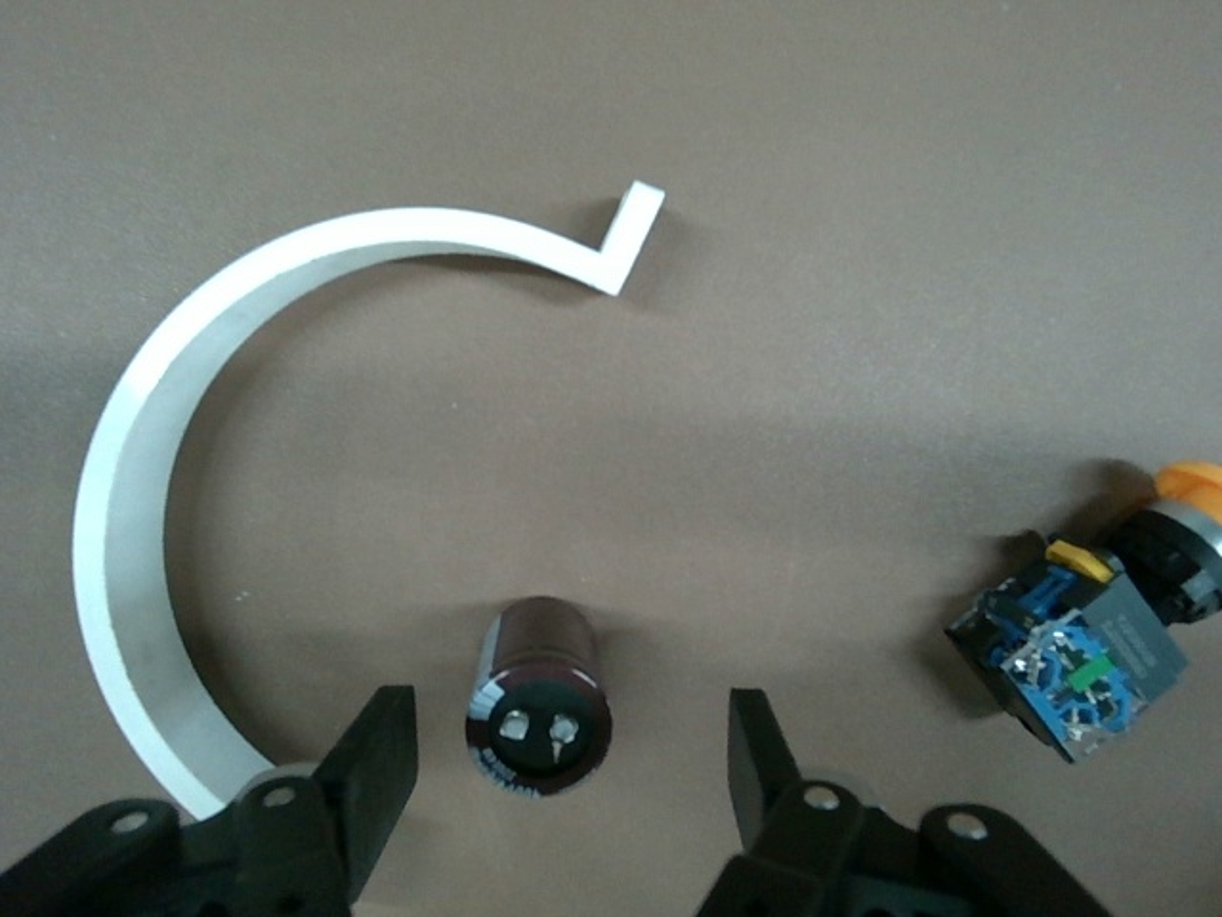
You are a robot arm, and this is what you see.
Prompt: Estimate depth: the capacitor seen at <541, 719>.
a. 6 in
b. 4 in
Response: a.

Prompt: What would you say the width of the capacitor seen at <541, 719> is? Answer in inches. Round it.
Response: 1 in

